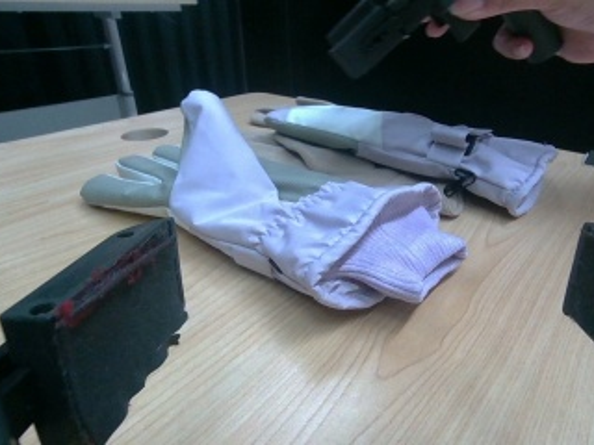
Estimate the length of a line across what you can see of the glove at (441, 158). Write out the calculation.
Real size ≈ 23.6 cm
Edges: (265, 114), (541, 183)
Apparent size = √((541 - 265)² + (183 - 114)²) = 284 px
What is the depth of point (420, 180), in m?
0.32
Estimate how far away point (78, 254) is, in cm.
23.8
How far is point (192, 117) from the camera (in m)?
0.26
